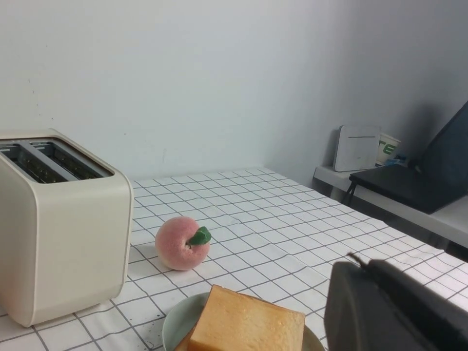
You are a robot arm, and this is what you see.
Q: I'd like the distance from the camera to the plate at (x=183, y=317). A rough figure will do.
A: roughly 51cm
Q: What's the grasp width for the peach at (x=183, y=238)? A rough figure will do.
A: roughly 8cm
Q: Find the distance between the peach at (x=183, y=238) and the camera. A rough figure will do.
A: roughly 61cm
